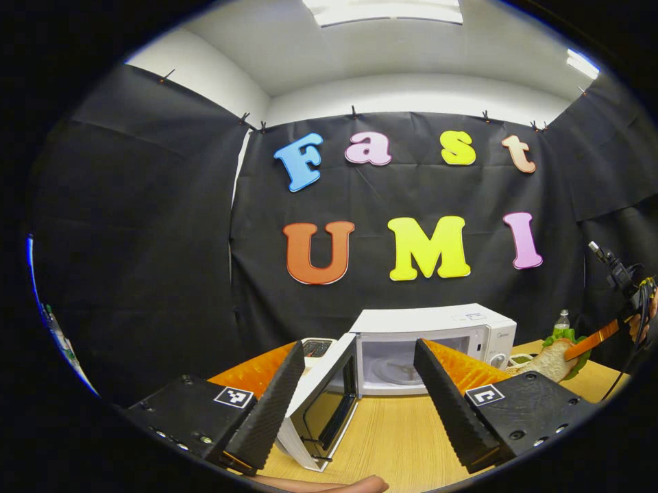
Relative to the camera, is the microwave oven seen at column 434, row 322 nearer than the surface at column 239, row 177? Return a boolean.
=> true
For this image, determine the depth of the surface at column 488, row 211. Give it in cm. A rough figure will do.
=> It's 74 centimeters away.
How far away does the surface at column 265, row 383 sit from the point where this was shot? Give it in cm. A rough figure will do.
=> Roughly 9 centimeters.
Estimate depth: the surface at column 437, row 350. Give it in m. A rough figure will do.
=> Around 0.11 meters.
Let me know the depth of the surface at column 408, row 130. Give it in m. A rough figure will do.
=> Its depth is about 0.89 meters.
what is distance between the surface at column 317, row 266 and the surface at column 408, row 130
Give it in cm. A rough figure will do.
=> Estimated: 86 centimeters.
